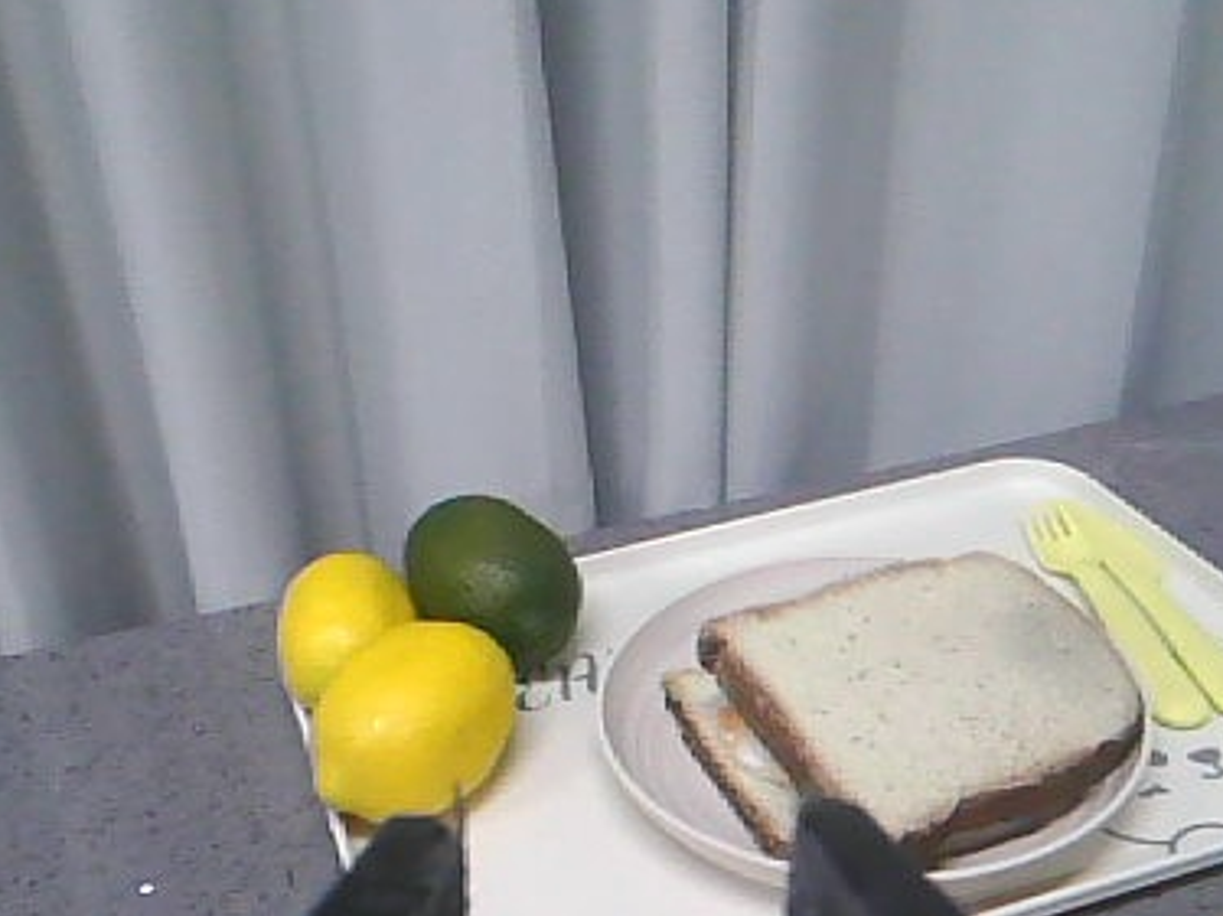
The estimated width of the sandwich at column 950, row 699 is 15.3 cm.
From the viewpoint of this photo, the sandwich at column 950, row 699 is 54.5 cm away.
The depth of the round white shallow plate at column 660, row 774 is 58.9 cm.
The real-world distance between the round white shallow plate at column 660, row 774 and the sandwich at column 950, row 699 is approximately 11.2 cm.
